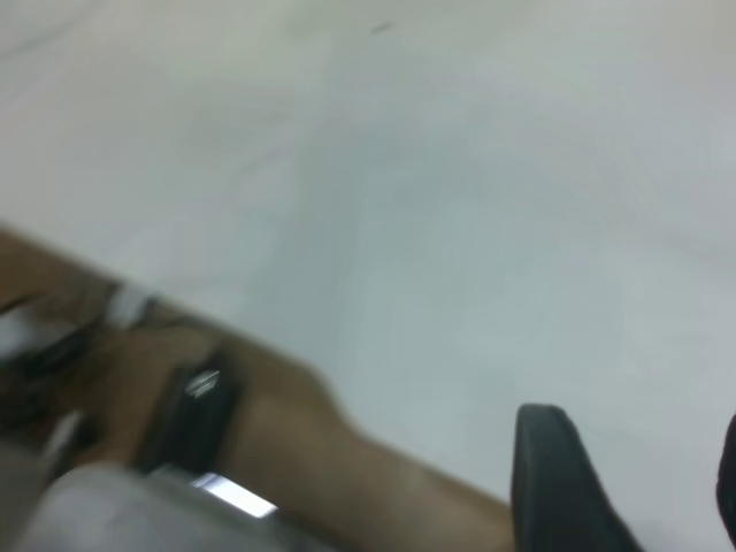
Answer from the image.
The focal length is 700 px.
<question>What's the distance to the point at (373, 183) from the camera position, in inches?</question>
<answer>19.2 in.</answer>
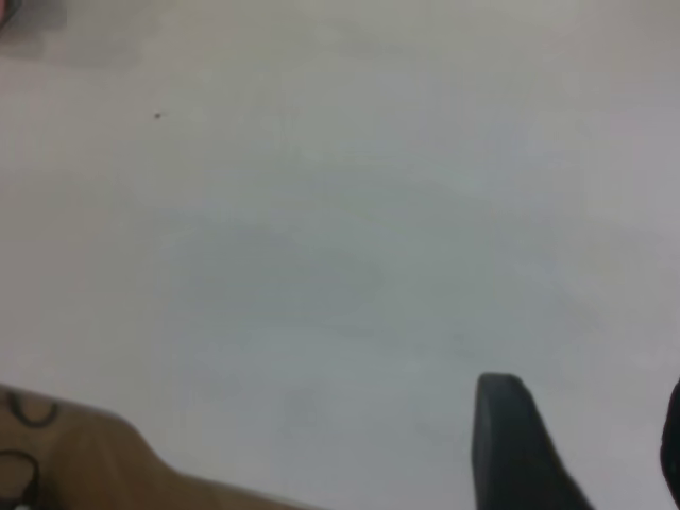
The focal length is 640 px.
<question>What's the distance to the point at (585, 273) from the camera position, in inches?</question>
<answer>18.7 in.</answer>
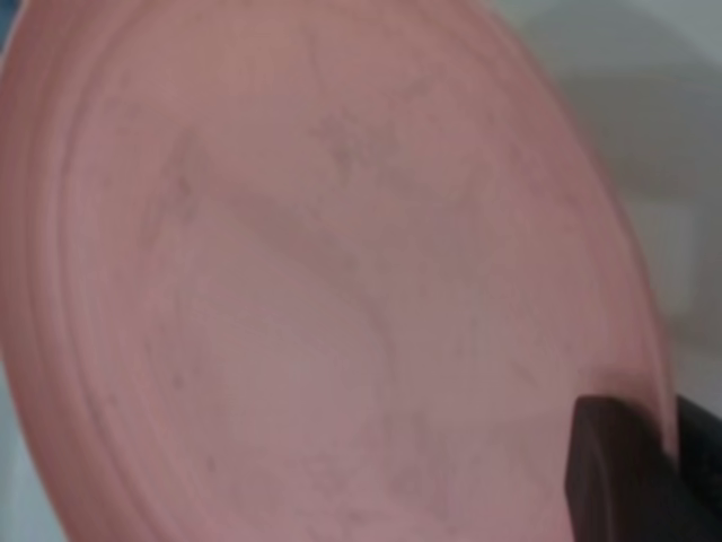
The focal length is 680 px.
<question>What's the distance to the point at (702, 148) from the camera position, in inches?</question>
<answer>5.7 in.</answer>
